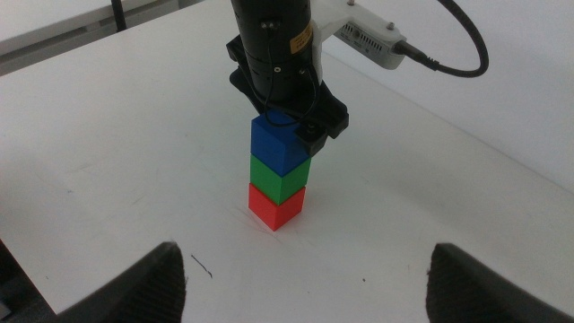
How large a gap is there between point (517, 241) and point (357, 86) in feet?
1.172

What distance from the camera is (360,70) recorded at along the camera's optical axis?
761 millimetres

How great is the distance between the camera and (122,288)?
0.087 m

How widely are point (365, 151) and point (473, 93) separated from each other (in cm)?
19.4

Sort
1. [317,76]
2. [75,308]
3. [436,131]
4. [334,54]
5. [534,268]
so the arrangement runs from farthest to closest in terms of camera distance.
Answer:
[334,54]
[436,131]
[534,268]
[317,76]
[75,308]

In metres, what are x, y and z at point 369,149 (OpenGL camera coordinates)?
(0.135, 0.022, -0.623)

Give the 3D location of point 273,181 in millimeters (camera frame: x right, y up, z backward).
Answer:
(-8, -20, -451)

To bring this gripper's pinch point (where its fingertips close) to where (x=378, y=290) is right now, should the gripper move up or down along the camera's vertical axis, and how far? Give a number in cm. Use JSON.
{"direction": "down", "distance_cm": 11.2}

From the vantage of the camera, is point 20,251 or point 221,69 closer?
point 20,251

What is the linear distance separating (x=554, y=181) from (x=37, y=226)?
2.344 feet

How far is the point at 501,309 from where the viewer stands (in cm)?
8.3

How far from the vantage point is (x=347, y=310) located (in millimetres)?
444

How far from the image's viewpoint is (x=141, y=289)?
0.288 ft

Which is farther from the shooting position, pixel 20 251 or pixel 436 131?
pixel 436 131

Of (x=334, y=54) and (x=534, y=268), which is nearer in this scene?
(x=534, y=268)

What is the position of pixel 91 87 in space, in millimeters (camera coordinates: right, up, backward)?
(-305, 123, -658)

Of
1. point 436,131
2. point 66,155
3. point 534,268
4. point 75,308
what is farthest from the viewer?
point 436,131

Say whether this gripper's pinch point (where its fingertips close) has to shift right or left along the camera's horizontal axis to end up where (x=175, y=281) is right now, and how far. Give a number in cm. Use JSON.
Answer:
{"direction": "left", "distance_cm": 3.6}

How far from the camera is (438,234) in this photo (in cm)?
52.6

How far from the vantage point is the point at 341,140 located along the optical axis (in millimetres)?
632

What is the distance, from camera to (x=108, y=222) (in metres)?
0.491

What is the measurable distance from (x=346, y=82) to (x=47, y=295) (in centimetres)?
55.9

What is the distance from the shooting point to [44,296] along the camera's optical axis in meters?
0.423

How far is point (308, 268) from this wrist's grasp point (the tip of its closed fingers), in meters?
0.367

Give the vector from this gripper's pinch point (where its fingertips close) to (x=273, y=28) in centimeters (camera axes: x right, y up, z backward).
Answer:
(-1.2, 12.2, -15.1)

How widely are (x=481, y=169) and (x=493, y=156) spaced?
42 mm

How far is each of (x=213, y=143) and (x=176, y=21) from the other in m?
0.358
